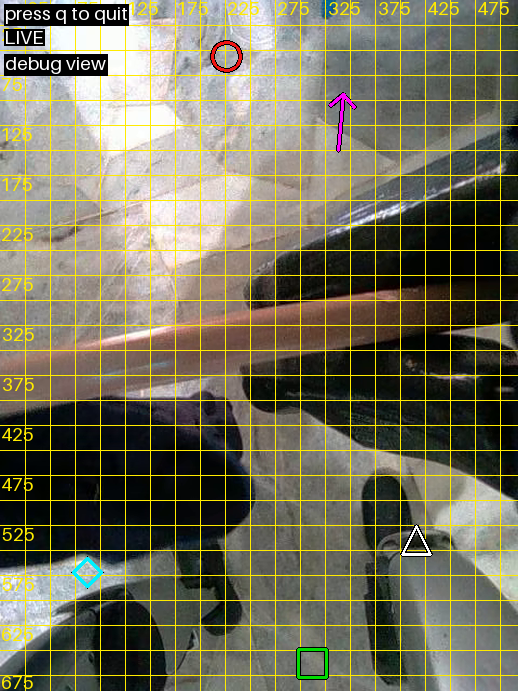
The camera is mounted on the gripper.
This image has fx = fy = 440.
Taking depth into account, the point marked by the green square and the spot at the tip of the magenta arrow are 95.7 cm apart.
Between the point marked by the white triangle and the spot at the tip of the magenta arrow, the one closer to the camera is the point marked by the white triangle.
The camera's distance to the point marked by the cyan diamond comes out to 71.7 cm.
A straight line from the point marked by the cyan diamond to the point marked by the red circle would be 99.4 cm long.
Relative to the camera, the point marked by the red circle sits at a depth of 88.4 cm.
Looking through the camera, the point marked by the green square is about 63.7 cm away.
